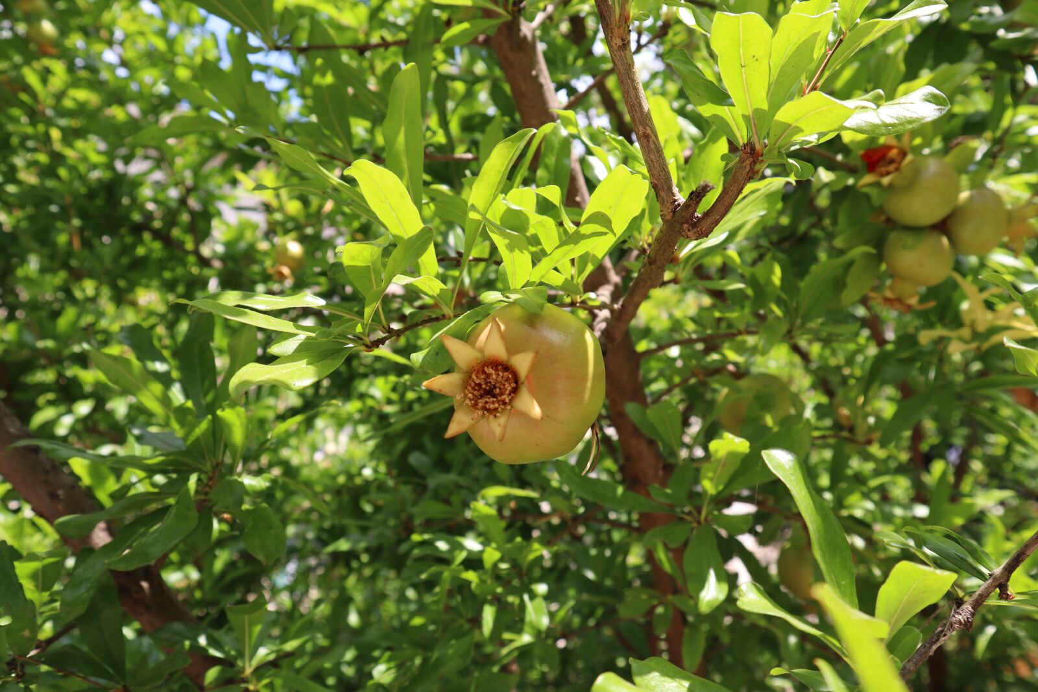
**Question:** Which object, the unripe green pomegranate at x=524, y=383 or the spot at pixel x=853, y=277, has more distance to the camera? Answer in a sentence.
**Answer:** Measured from the camera, the farther of the unripe green pomegranate at x=524, y=383 and the spot at pixel x=853, y=277 is the spot at pixel x=853, y=277.

**Question:** Which object, the green leaf at x=816, y=524 or the tree branch at x=698, y=340, has more distance to the camera? Answer in a sentence.
**Answer:** Measured from the camera, the farther of the green leaf at x=816, y=524 and the tree branch at x=698, y=340 is the tree branch.

**Question:** Which object, the thin twig at x=340, y=47 or the thick brown branch at x=676, y=231, has more distance to the camera? Answer in a sentence.
**Answer:** Measured from the camera, the farther of the thin twig at x=340, y=47 and the thick brown branch at x=676, y=231 is the thin twig.

**Question:** Which object, the spot at pixel x=481, y=416 or the spot at pixel x=794, y=562, has more distance to the camera? Answer in a sentence.
**Answer:** Measured from the camera, the farther of the spot at pixel x=481, y=416 and the spot at pixel x=794, y=562 is the spot at pixel x=794, y=562.

**Question:** I'd like the distance from the camera to the spot at pixel x=83, y=495. Answer in a sentence.
**Answer:** The spot at pixel x=83, y=495 is at a depth of 595 mm.

